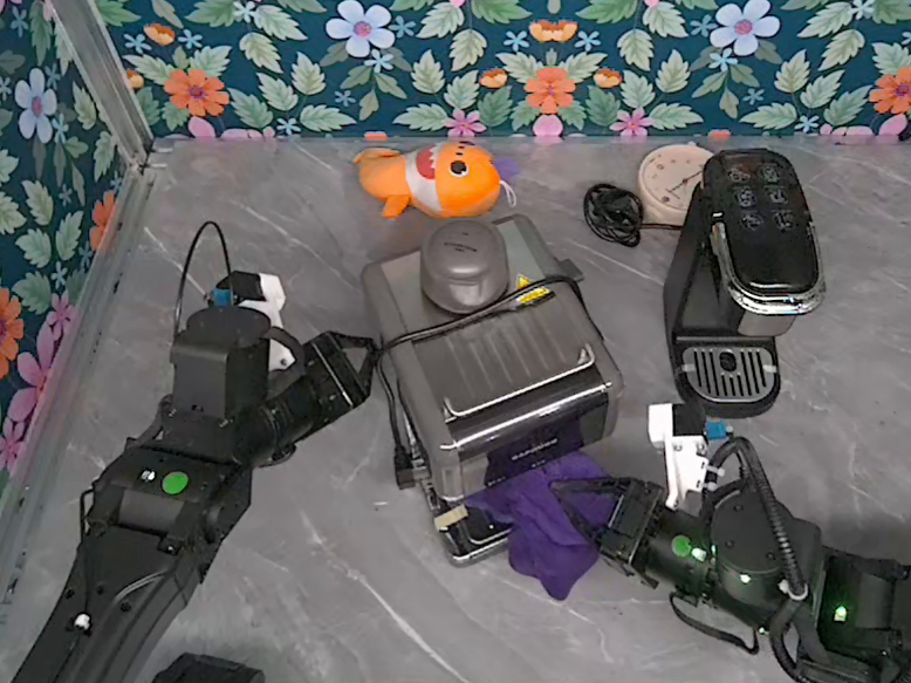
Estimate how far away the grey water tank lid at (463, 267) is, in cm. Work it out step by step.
True span ≈ 8.3 cm
Opposite edges: (463, 218), (463, 316)
Apparent span = 316 − 218 = 98 px
Focal length ≈ 860 px
Distance from the camera = focal length × true span ÷ apparent span = 860 × 8.3 ÷ 98 = 72.8 cm
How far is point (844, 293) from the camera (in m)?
1.07
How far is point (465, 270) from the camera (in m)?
0.71
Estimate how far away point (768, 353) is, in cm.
98.7
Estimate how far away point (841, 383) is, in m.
0.99
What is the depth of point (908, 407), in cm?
97.2
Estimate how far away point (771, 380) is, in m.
0.97
